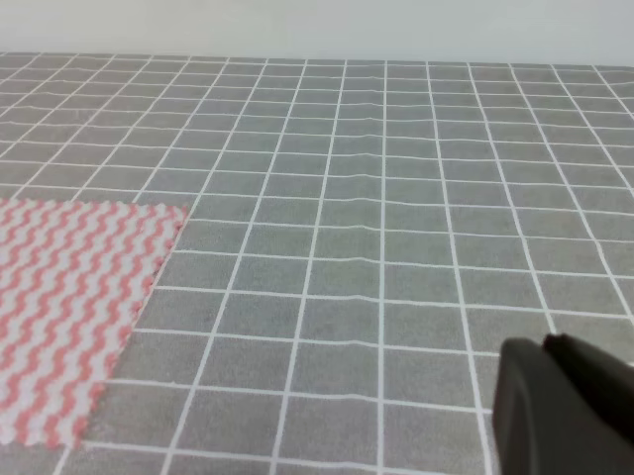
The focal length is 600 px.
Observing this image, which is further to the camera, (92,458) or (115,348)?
(115,348)

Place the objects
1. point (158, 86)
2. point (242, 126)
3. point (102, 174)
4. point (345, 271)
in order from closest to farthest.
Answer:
point (345, 271), point (102, 174), point (242, 126), point (158, 86)

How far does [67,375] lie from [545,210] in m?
0.339

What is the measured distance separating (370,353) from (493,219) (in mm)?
169

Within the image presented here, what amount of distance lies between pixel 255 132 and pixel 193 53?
0.238m

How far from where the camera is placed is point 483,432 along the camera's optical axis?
0.926 ft

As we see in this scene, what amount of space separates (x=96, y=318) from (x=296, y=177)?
0.668ft

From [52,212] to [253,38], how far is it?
382mm

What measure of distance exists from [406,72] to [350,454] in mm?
518

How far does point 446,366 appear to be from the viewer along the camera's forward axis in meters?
0.317

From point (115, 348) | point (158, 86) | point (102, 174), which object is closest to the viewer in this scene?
point (115, 348)

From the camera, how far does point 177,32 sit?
0.722m

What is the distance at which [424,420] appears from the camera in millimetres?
288

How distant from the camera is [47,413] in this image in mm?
291

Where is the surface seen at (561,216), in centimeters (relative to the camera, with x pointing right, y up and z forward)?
(18.3, 2.8, 43.7)

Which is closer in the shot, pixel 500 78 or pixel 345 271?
pixel 345 271

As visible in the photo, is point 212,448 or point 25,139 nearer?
point 212,448

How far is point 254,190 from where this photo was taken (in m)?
0.468

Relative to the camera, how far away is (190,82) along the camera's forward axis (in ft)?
2.157

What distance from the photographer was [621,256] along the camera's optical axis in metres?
0.397

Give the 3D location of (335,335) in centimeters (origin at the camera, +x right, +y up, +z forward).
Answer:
(1.6, -4.5, 33.6)

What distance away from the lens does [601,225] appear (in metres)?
0.429

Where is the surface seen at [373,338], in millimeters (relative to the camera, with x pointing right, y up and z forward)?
(37, -46, 333)
